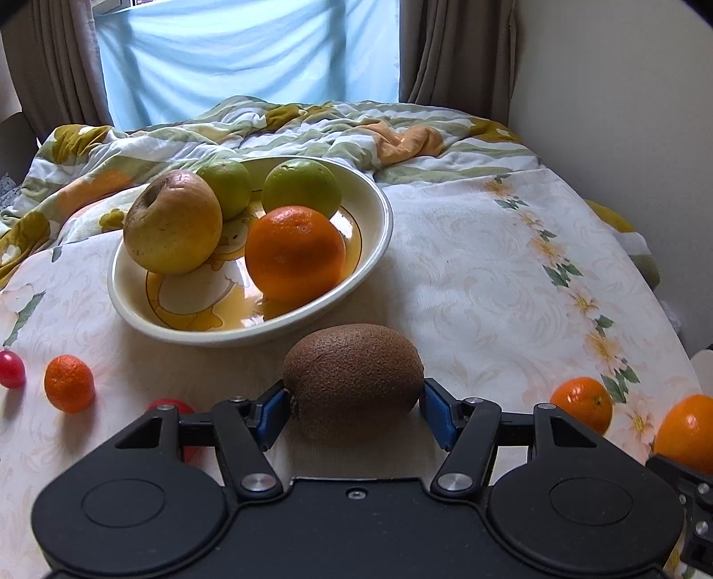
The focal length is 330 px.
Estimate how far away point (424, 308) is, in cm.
19.4
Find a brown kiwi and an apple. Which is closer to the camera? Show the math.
Brown kiwi: pixel (351, 374), depth ≈ 11.5 cm
Apple: pixel (174, 222), depth ≈ 16.3 cm
Depths: 11.5 < 16.3
Answer: brown kiwi
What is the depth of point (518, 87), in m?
0.895
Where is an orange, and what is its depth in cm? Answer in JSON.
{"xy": [294, 249], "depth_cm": 16.1}
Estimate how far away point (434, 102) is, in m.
1.078
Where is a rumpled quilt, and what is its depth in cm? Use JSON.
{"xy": [312, 128], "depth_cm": 80.9}
